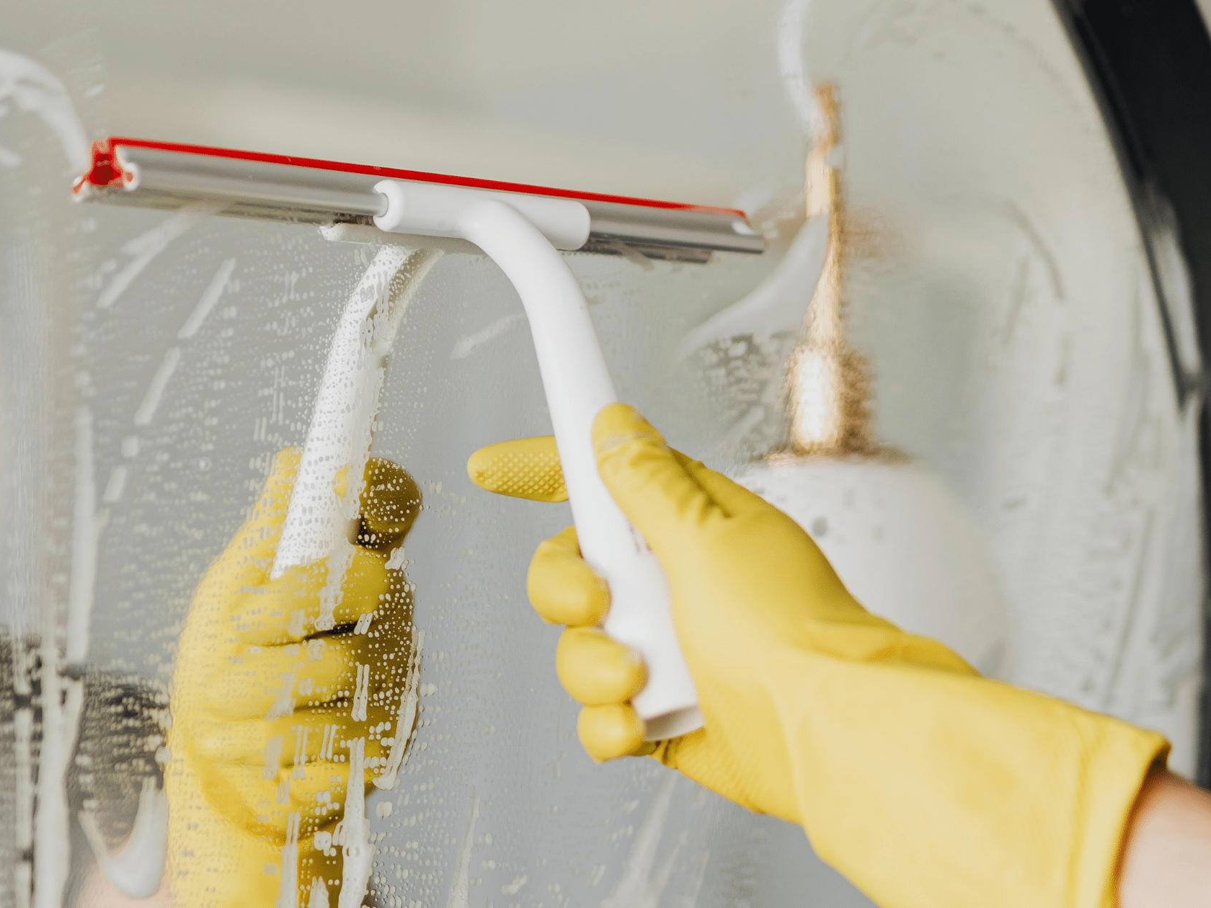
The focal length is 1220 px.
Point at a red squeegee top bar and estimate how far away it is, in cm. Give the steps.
Location: (112, 175)
Edge pixels: (93, 150), (742, 214)
Apparent size = √((742 - 93)² + (214 - 150)²) = 652 px
Physical size ≈ 22.1 cm
Depth = focal length · physical size / apparent size = 1220 · 22.1 / 652 = 41.4 cm
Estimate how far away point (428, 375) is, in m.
0.509
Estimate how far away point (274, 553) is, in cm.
46.1
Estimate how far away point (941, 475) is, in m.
0.650
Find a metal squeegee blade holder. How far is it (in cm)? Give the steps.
Location: (363, 204)
Edge pixels: (82, 175), (765, 243)
Apparent size = √((765 - 82)² + (243 - 175)²) = 686 px
Physical size ≈ 24.6 cm
Depth = focal length · physical size / apparent size = 1220 · 24.6 / 686 = 43.7 cm
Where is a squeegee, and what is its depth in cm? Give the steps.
Location: (539, 288)
Edge pixels: (112, 138), (698, 715)
Apparent size = √((698 - 112)² + (715 - 138)²) = 822 px
Physical size ≈ 29.9 cm
Depth = focal length · physical size / apparent size = 1220 · 29.9 / 822 = 44.4 cm
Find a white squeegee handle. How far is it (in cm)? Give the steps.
Location: (568, 408)
Edge pixels: (476, 189), (689, 728)
Apparent size = √((689 - 476)² + (728 - 189)²) = 580 px
Physical size ≈ 21.0 cm
Depth = focal length · physical size / apparent size = 1220 · 21.0 / 580 = 44.2 cm
